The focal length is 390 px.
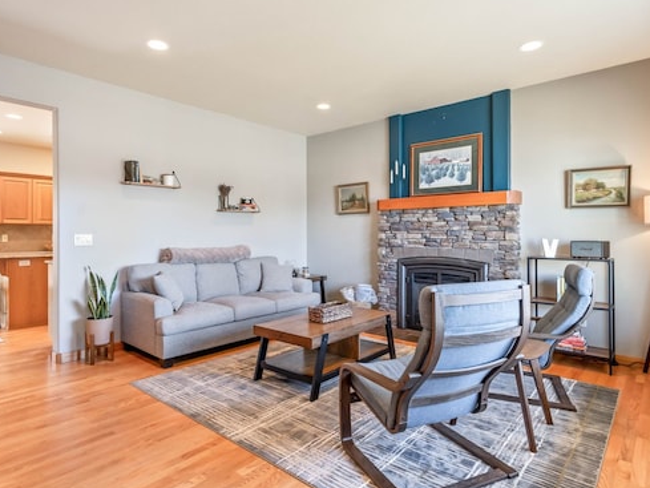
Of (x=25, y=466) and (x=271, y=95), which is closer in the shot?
(x=25, y=466)

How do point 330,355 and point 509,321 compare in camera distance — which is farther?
point 330,355

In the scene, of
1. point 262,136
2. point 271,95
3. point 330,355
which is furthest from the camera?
point 262,136

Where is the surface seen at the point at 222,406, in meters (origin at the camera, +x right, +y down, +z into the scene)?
(-0.73, 1.15, 2.83)

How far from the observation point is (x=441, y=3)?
2.62 metres

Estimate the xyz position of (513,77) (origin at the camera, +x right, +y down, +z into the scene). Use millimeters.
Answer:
(1899, -1677, 3952)

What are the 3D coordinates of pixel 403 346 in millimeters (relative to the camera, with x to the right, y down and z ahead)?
(875, 1140, 4457)

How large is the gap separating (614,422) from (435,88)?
11.0 feet

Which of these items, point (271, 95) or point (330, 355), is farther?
point (271, 95)

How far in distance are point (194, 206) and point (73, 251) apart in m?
1.47

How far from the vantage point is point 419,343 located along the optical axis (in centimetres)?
172

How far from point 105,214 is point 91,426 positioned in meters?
2.28

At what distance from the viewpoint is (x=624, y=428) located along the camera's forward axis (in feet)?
8.27

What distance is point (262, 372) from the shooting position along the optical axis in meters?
3.40

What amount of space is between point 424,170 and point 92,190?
380cm

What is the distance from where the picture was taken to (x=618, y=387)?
3.18m

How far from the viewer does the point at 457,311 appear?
1730 mm

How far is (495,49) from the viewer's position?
10.9 feet

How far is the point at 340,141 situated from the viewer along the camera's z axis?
5.92m

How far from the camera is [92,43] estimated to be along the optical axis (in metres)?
3.14

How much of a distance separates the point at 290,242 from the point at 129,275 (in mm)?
2499

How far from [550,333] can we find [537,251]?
5.77ft

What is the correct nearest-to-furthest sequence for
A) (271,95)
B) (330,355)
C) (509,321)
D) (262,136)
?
(509,321) < (330,355) < (271,95) < (262,136)
